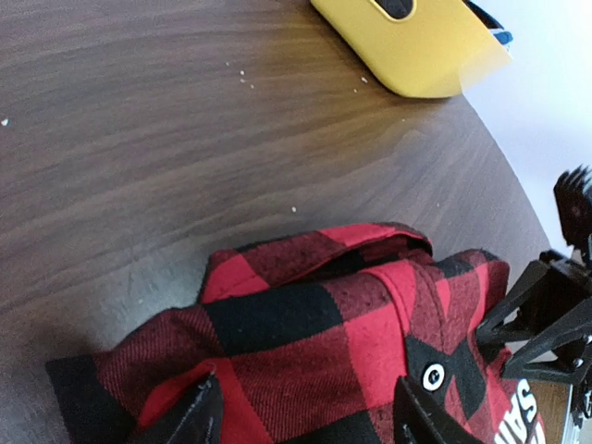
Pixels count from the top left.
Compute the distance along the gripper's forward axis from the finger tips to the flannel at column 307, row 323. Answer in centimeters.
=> 1
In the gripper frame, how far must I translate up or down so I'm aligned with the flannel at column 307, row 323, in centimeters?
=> 2 up
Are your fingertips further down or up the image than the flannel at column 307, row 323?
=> down
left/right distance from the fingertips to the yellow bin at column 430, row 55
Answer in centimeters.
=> 11 to the right
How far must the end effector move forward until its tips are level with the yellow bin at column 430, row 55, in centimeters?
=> 21
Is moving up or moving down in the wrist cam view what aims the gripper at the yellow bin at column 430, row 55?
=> up
